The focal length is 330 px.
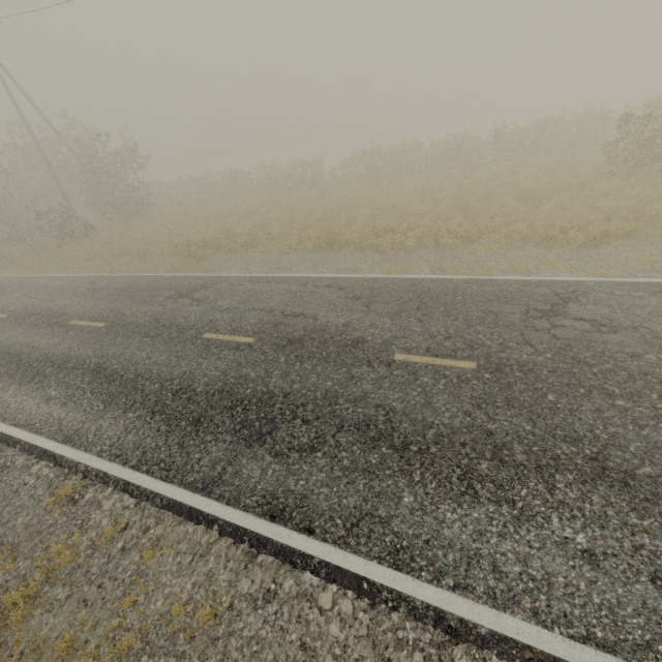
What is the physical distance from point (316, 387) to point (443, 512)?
302 centimetres

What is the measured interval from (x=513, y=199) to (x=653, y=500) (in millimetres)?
11909

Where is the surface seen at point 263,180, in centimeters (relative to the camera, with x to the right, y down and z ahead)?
(-506, -1123, 2470)

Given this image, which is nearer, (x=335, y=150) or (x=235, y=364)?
(x=235, y=364)

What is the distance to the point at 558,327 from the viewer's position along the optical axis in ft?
21.2

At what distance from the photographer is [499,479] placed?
437 centimetres

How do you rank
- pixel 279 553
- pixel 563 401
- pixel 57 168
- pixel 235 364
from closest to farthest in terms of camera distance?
pixel 279 553 → pixel 563 401 → pixel 235 364 → pixel 57 168

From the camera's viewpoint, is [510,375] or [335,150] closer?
[510,375]

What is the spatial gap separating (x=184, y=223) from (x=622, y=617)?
21.4m

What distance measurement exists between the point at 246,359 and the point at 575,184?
13796mm

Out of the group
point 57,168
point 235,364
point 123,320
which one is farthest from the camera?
point 57,168

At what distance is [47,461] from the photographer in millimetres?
6441

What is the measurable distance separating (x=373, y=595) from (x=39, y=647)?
413 cm

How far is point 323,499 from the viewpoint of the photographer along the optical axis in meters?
4.65

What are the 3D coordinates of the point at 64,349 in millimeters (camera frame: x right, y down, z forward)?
(-7739, 526, 9617)

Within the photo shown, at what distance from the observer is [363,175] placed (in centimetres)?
2138

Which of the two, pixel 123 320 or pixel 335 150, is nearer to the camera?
pixel 123 320

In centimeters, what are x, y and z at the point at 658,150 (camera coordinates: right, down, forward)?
(1202, -663, 1216)

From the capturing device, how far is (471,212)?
12.1 meters

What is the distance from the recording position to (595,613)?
3229 millimetres

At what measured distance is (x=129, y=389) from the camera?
24.6 feet

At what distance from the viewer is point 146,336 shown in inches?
365
